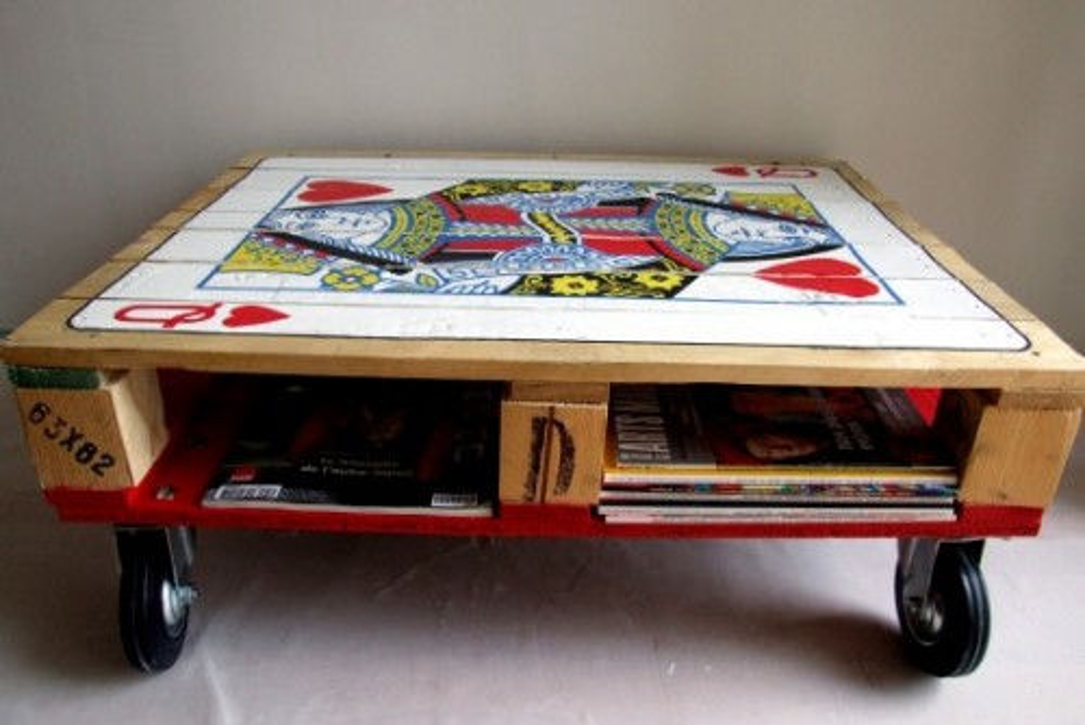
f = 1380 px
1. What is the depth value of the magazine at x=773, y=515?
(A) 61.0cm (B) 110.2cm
B
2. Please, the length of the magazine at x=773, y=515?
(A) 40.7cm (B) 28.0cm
B
